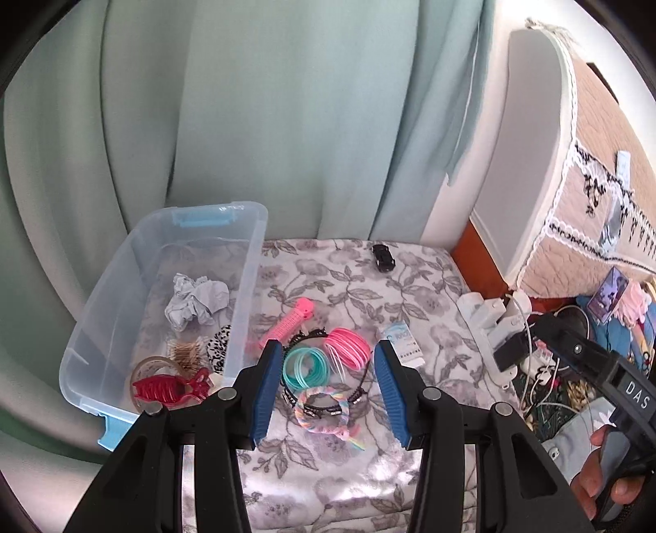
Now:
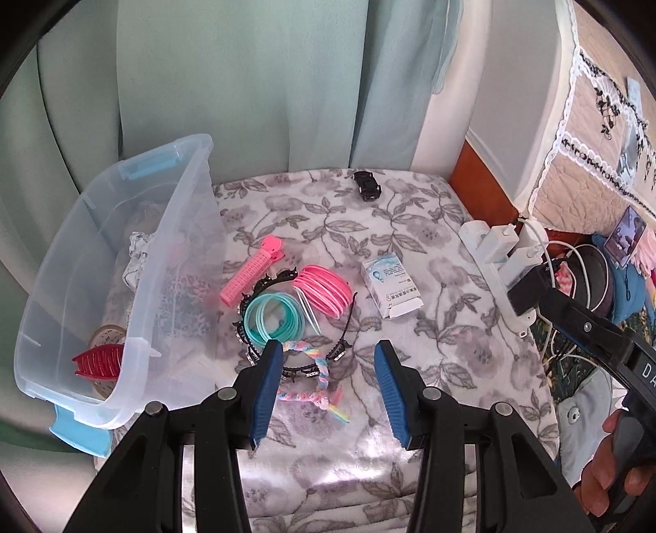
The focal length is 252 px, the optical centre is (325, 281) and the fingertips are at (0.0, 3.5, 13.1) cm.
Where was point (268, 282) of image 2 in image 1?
[301, 337]
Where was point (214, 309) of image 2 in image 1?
[252, 355]
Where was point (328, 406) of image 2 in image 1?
[348, 438]
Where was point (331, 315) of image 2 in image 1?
[352, 368]
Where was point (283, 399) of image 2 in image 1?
[310, 431]
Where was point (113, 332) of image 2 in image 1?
[160, 362]
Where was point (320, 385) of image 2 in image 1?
[341, 421]
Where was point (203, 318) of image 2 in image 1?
[247, 361]
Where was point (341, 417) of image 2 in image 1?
[358, 446]
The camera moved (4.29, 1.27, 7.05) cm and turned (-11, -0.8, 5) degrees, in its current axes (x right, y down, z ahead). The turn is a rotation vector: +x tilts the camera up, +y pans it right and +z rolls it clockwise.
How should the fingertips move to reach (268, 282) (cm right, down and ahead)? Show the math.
In image 1: (301, 337)
Lens distortion: small
Corrected for the turn = (301, 337) rotated by (11, 0.8, -5) degrees = (308, 289)
Disparity in x = 308 - 268 = 40 px
Pixels from centre = 308 - 325 = -17 px
Depth = (focal length · move right - pixels from centre · move ahead) / disparity = (252 · 4.29 - (-17) · 7.05) / 40 = (1081.08 - (-119.85)) / 40 = 1200.93 / 40 = 30.0 cm
Right of the camera ≈ -7.0 cm
Down from the camera ≈ 0.2 cm
Offset = (right, down, depth) - fingertips = (-7.0, 0.2, 30.0) - (0.0, 3.5, 13.1) = (-7.0, -3.3, 16.9) cm
Between the fingers? no
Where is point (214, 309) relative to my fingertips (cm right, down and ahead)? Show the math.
In image 1: (252, 355)
Lens distortion: too large to triangulate
Depth by eye ≈ 27.9 cm
Right of the camera ≈ -13.3 cm
Down from the camera ≈ 3.4 cm
Offset = (right, down, depth) - fingertips = (-13.3, 3.4, 27.9) - (0.0, 3.5, 13.1) = (-13.3, -0.1, 14.8) cm
Between the fingers? no
